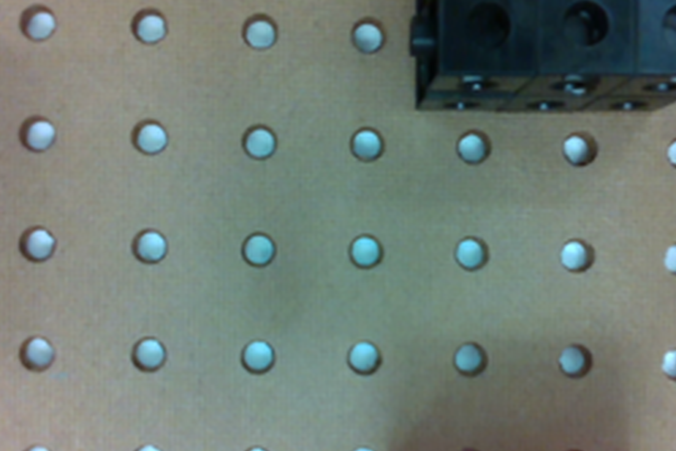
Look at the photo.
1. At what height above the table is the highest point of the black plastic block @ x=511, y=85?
roughly 3.4 cm
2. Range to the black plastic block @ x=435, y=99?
roughly 17.5 cm
